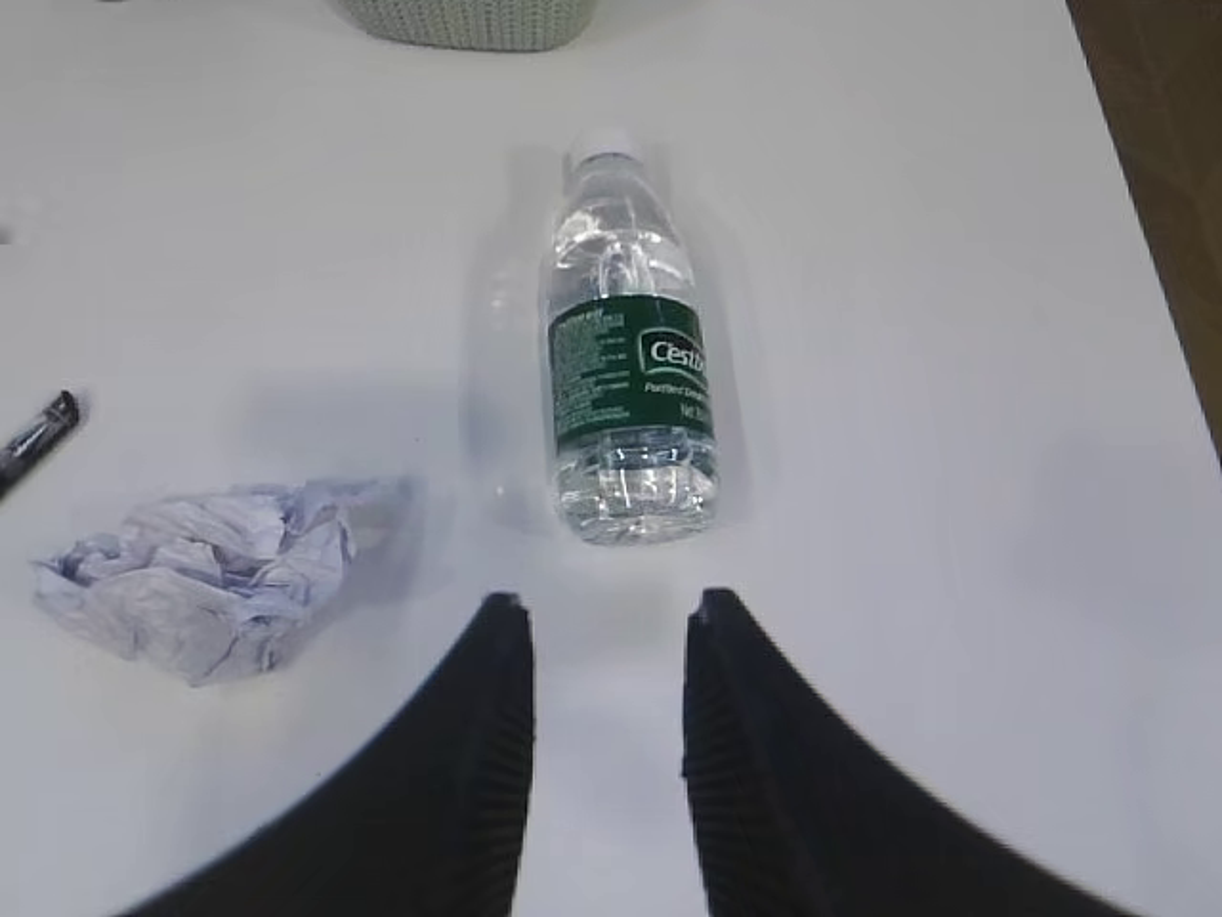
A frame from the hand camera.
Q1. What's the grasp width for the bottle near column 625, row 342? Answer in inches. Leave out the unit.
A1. 2.3

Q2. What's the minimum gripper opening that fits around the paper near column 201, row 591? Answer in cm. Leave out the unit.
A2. 9.8

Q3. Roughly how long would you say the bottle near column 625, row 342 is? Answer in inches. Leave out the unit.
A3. 6.8

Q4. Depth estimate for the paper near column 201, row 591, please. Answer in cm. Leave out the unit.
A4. 30.4

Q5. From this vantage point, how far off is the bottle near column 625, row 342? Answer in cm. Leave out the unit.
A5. 34.1

